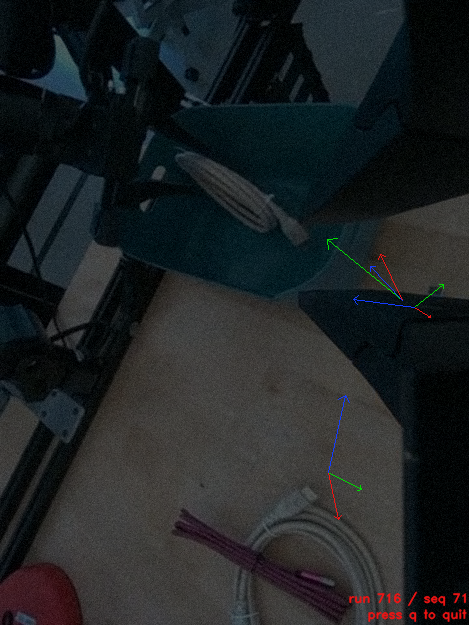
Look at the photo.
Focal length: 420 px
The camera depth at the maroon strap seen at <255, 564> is 38.3 centimeters.
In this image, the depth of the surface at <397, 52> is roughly 5.7 centimeters.
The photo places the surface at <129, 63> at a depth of 34.6 centimeters.
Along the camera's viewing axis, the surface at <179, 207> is 53.8 centimeters out.
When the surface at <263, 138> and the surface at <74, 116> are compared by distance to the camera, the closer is the surface at <74, 116>.
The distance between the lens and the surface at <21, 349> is 46.5 centimeters.
